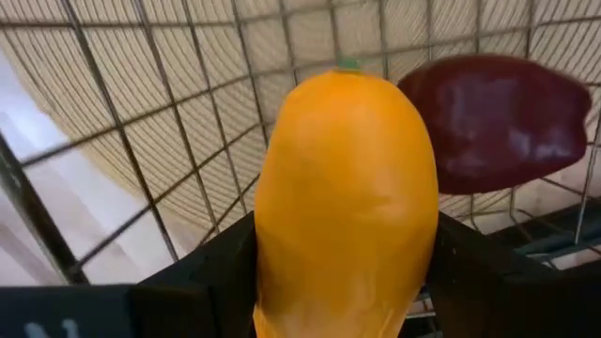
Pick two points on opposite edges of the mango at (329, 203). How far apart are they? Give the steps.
Actual size: about 5.3 cm
Edges: (255, 203), (437, 204)
Apparent size = sqrt((437 - 255)^2 + (204 - 203)^2) = 182 px
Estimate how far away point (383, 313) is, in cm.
8.9
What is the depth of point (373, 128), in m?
0.08
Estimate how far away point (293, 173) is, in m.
0.08
